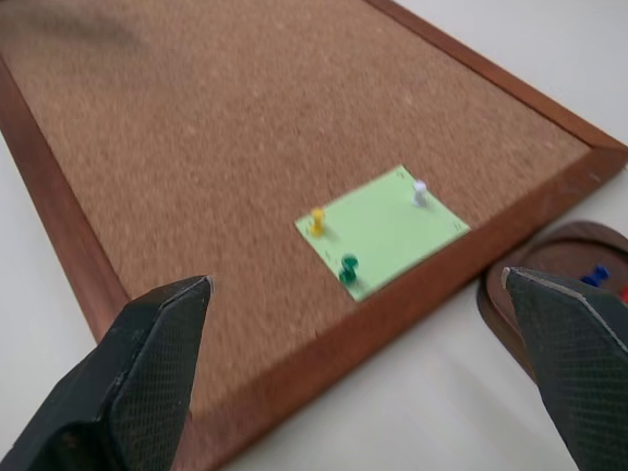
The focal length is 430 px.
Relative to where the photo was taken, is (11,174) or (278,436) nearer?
(278,436)

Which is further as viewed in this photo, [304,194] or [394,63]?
[394,63]

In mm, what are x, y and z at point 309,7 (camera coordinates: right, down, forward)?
(-4, -181, 341)

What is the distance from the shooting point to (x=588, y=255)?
0.681ft

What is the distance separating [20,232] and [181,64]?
0.144 metres

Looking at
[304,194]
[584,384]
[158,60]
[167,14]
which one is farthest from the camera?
[167,14]

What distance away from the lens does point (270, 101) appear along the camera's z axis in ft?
0.869

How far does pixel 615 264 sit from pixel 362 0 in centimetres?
27.6

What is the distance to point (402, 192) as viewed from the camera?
0.225 m

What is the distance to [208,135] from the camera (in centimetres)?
24.3

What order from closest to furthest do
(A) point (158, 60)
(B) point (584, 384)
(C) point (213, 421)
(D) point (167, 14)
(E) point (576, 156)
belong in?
1. (B) point (584, 384)
2. (C) point (213, 421)
3. (E) point (576, 156)
4. (A) point (158, 60)
5. (D) point (167, 14)

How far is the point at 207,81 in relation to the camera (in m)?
0.275

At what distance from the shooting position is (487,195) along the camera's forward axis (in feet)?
0.747

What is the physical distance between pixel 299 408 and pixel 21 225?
168mm

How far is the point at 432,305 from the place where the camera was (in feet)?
0.605

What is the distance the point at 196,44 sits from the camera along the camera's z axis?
0.986 ft

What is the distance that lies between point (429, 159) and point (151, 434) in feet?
0.686

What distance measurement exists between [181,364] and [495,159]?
8.57 inches

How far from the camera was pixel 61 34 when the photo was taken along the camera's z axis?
0.300 m

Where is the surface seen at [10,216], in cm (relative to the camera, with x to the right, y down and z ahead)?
(-15.5, -1.0, 21.9)

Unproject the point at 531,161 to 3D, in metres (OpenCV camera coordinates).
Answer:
(0.125, -0.042, 0.245)

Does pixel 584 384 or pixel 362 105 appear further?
pixel 362 105

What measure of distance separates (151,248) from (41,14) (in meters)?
0.242
